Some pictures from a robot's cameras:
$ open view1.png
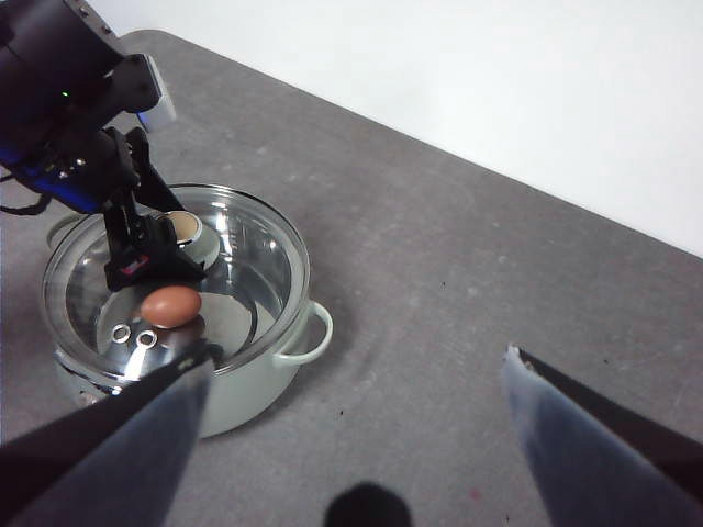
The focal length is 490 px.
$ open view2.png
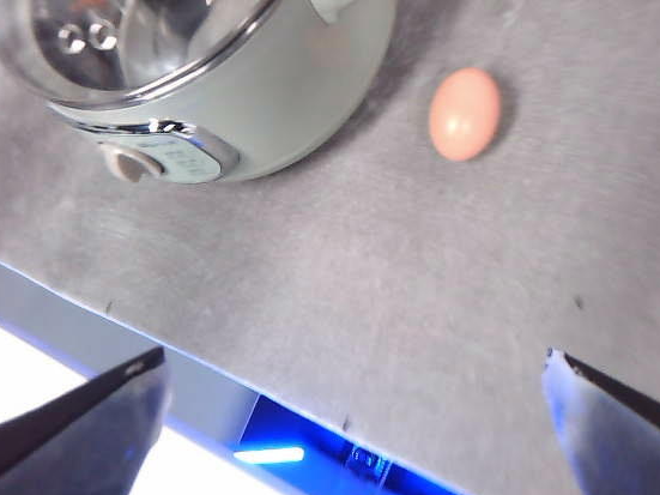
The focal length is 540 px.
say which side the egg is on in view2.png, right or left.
right
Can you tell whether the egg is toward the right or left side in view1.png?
left
